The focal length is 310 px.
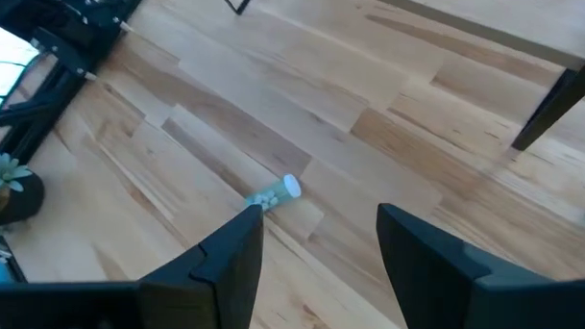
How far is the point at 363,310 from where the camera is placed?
0.986ft

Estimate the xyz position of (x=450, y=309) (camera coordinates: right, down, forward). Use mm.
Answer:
(34, 31, 65)

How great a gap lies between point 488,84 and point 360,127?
13.4 cm

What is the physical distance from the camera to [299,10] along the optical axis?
16.40 inches

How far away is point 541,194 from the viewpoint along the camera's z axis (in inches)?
10.74

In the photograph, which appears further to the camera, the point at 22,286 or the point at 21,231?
the point at 21,231

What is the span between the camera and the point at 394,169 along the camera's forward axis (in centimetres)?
32.3

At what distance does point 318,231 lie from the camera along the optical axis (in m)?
0.335

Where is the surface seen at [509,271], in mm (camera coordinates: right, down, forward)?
(44, 21, 61)

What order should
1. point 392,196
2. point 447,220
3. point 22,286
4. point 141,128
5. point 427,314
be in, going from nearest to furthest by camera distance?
point 22,286, point 427,314, point 447,220, point 392,196, point 141,128

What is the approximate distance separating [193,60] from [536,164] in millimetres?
444

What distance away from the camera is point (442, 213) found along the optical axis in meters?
0.297

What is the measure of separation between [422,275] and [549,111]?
0.202 metres

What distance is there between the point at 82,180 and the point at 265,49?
35.3 centimetres

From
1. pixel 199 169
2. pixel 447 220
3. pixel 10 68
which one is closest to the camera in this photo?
pixel 447 220

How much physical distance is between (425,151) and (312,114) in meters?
0.133

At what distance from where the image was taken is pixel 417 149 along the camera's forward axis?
319 mm

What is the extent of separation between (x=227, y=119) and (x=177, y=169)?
0.098 m

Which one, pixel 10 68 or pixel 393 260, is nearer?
pixel 393 260

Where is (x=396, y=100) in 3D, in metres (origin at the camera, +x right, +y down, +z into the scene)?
(0.114, -0.070, 0.340)

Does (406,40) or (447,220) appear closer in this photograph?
(447,220)

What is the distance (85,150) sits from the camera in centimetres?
50.3

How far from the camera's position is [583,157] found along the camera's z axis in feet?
0.882
